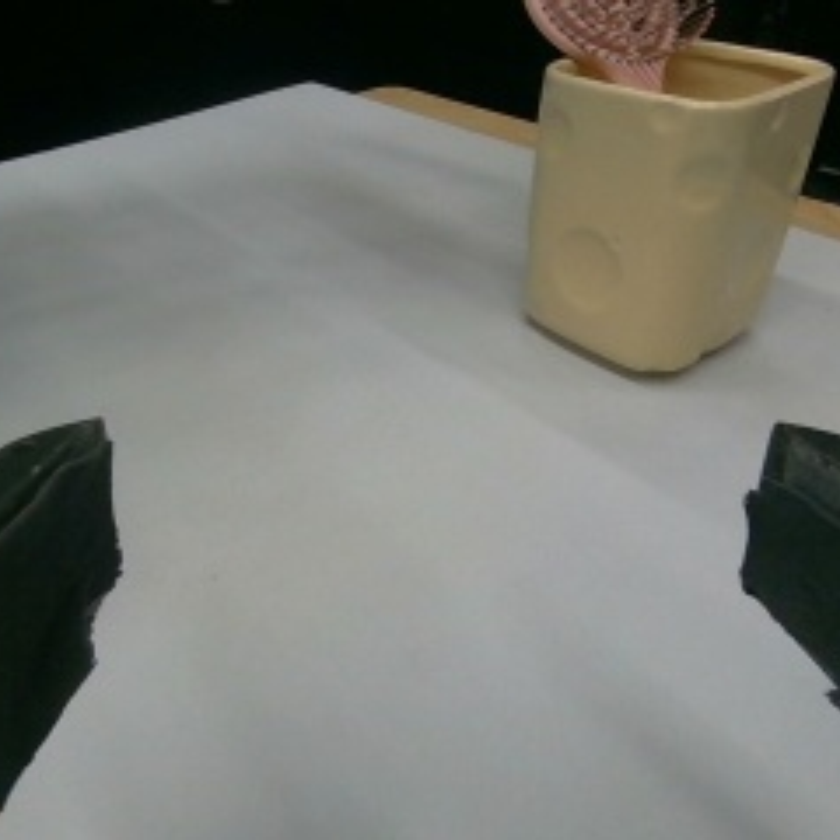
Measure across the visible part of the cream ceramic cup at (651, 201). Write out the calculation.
Actual span ≈ 9.6 cm
Opposite edges: (535, 182), (787, 224)
Span in the image = √((787 - 535)² + (224 - 182)²) = 255 px
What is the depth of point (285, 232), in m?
0.437
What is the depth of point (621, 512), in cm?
25.0
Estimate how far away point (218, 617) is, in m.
0.226
